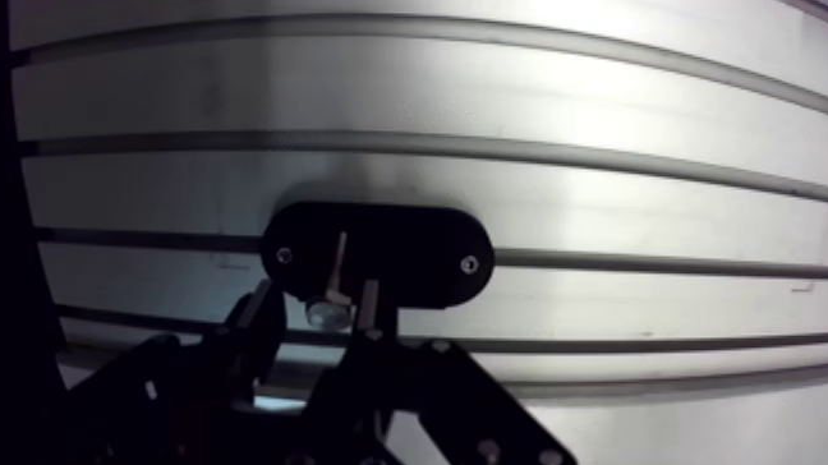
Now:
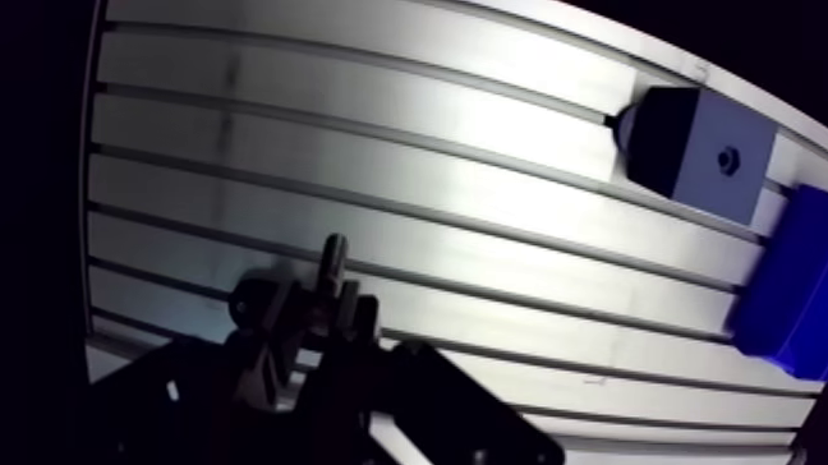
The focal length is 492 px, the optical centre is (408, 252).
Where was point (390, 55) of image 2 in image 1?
out of view
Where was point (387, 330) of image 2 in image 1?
[538, 254]
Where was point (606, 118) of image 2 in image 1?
out of view
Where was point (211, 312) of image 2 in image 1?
[231, 274]
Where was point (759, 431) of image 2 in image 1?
out of view
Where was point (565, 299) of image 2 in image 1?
[776, 170]
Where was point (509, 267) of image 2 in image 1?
[708, 125]
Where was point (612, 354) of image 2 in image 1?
[823, 247]
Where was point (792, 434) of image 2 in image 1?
out of view
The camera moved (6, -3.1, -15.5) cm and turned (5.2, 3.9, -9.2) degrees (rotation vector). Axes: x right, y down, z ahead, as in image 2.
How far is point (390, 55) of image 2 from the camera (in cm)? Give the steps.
Same point in image 1: out of view, so can't triangulate
Depth ~ 31.7 cm
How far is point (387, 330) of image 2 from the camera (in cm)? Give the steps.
Same point in image 1: (538, 254)
Lens distortion: small
Corrected for the turn = (538, 254) rotated by (-5.2, -3.9, 9.2) degrees = (498, 316)
Shift in x = 498 - 387 = 111 px
Pixels from centre = 498 - 408 = 90 px
Depth = (focal length * move right - pixels from centre * move ahead) / shift = (492 * 6 - 90 * (-15.5)) / 111 = (2952 - (-1395)) / 111 = 4347 / 111 = 39.2 cm
